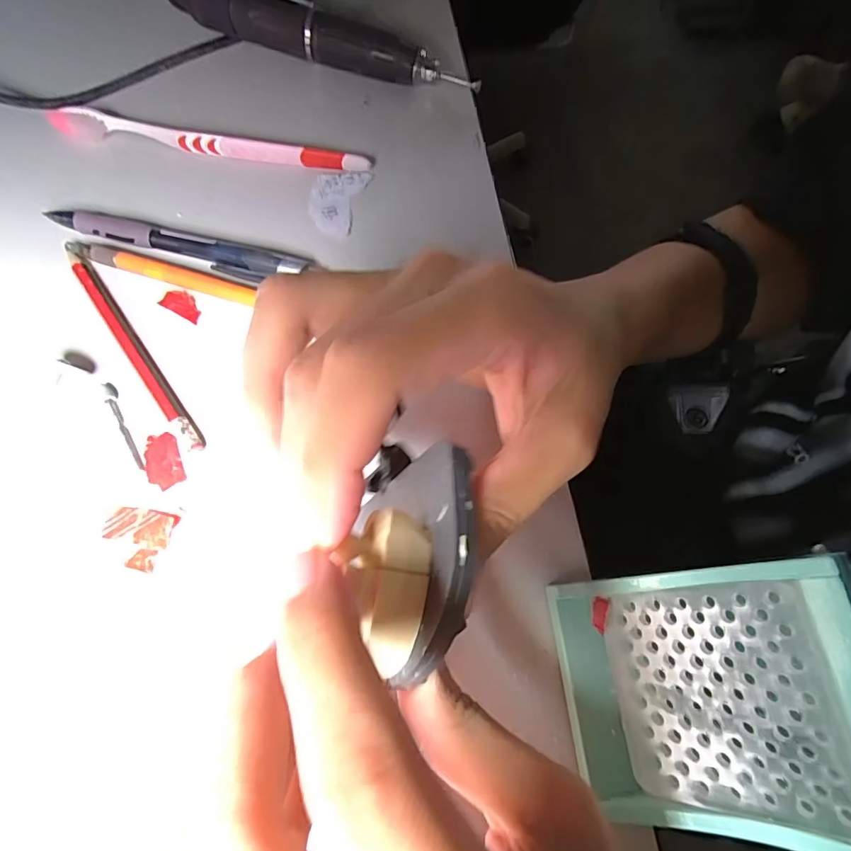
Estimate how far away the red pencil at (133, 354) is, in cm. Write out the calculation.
Edges: (68, 244), (197, 448)
True size across the line of sight ≈ 11.2 cm
Size in pixels = √((197 − 68)² + (448 − 244)²) = 241 px
Focal length ≈ 470 px
Distance = focal length × true size / size in pixels = 470 × 11.2 / 241 = 21.8 cm
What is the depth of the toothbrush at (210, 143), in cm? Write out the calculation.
Edges: (47, 120), (372, 159)
True size across the line of sight ≈ 17.9 cm
Size in pixels = √((372 − 47)² + (159 − 120)²) = 327 px
Distance = focal length × true size / size in pixels = 470 × 17.9 / 327 = 25.7 cm
